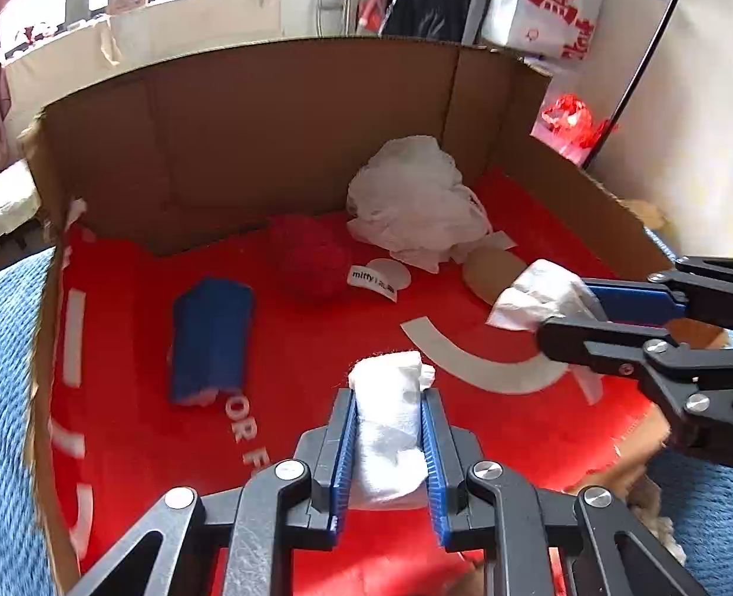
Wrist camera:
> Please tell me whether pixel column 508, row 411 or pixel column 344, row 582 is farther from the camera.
Pixel column 508, row 411 is farther.
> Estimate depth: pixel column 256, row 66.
17.2 centimeters.
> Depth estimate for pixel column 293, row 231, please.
Depth: 22.1 centimeters.
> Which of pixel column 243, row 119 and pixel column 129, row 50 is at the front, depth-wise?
Pixel column 243, row 119, I think.
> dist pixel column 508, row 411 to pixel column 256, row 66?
They're about 24.3 centimeters apart.
